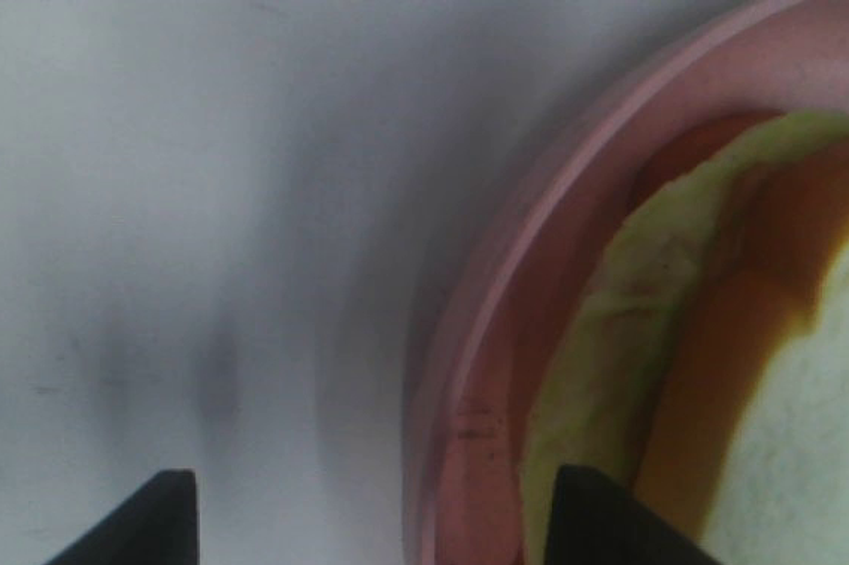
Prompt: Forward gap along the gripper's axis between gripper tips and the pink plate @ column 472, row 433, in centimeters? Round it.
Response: About 4 cm.

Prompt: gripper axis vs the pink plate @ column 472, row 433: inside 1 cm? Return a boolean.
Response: false

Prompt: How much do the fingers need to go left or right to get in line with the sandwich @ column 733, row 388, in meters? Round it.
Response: Something like 0.06 m to the right.

